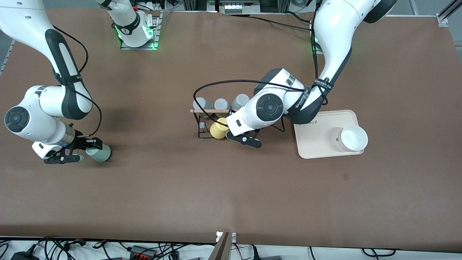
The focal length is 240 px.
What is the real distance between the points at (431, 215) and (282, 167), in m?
0.650
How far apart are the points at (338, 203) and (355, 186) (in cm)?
11.2
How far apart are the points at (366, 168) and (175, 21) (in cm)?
123.8
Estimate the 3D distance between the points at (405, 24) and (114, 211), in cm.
177.4
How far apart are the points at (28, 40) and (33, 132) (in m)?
0.249
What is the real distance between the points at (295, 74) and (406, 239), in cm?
86.7
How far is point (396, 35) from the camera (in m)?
1.294
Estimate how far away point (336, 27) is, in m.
0.595
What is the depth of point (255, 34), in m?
1.286
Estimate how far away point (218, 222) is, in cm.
98.4
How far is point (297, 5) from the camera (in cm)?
223.3
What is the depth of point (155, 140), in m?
1.103
